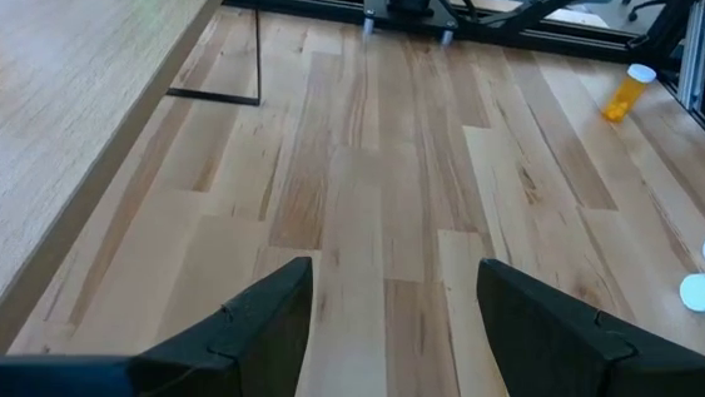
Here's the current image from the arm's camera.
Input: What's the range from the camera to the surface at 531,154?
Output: Around 39.6cm
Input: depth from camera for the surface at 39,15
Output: Around 17.8cm
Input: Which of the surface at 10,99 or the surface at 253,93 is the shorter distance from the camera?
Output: The surface at 10,99
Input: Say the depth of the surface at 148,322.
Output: Around 23.8cm
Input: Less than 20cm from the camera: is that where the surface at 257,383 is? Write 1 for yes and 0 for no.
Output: 1
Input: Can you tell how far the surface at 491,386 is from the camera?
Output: Around 23.5cm
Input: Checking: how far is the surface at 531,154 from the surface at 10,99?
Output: Around 38.9cm
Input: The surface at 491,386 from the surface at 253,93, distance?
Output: Around 33.1cm
